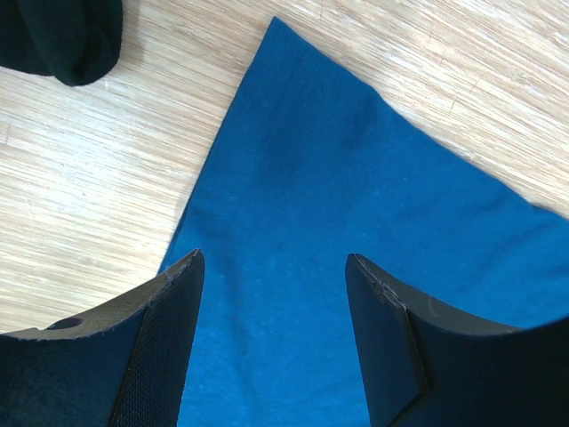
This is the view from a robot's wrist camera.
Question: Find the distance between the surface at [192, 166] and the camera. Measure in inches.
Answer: It's about 7.4 inches away.

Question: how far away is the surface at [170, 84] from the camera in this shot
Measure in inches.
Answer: Around 6.6 inches.

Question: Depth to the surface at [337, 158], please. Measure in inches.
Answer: The depth is 7.6 inches.

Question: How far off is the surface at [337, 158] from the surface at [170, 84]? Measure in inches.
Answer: Best guess: 3.7 inches.

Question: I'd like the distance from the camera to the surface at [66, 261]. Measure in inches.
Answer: The depth is 8.0 inches.

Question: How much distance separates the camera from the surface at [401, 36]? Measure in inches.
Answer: Approximately 6.6 inches.

